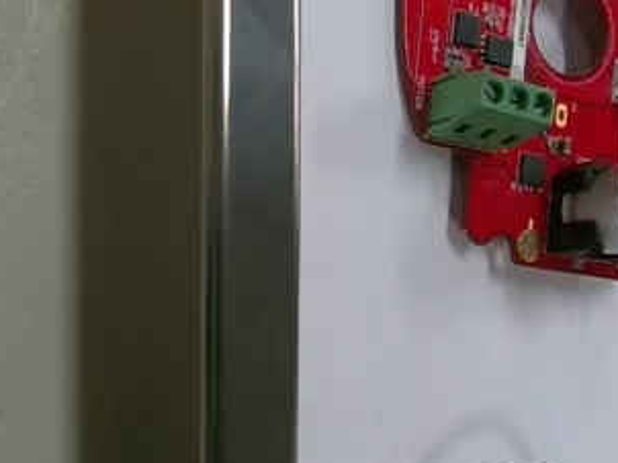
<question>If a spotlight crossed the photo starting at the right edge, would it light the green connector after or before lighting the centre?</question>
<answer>before</answer>
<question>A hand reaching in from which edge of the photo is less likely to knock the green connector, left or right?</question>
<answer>left</answer>
